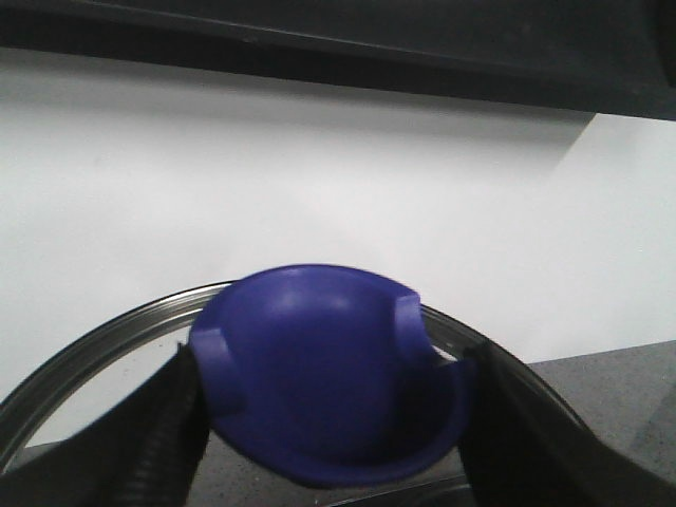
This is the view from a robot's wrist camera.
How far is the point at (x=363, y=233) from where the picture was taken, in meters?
0.394 m
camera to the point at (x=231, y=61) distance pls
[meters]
0.237 m
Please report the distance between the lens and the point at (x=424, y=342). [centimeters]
11.8 cm
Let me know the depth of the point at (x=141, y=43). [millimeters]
217 mm
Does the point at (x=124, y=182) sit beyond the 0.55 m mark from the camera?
No
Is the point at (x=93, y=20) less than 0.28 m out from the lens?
Yes
